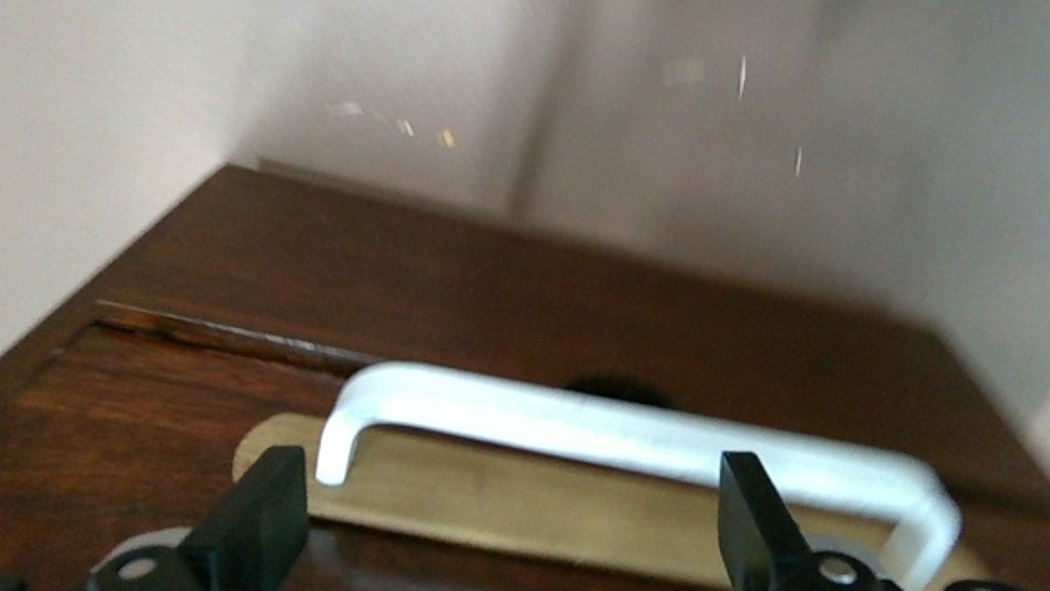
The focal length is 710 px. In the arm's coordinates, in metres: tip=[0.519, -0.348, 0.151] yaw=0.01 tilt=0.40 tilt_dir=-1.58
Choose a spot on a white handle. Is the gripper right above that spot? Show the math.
White handle: pixel (635, 439)
Going straight down, the gripper lands at: (535, 172)
Offset right in the image ≈ 0.029 m
Offset up in the image ≈ 0.004 m
Image right, in the arm's axes = (cos(yaw), sin(yaw)) = (cos(0.01), sin(0.01)) = (1.000, 0.010)
Image up, in the arm's axes = (-sin(yaw), cos(yaw)) = (-0.010, 1.000)
Move = offset right * image right + offset up * image up = 0.029 * (1.000, 0.010) + 0.004 * (-0.010, 1.000) = (0.029, 0.004) m
New position = tip + move = (0.519, -0.348) + (0.029, 0.004) = (0.548, -0.344) m
Length of the move = sqrt(0.029^2 + 0.004^2) = 0.029 m
Lined up (within 0.02 m)? 0.029 >= 0.02, so no
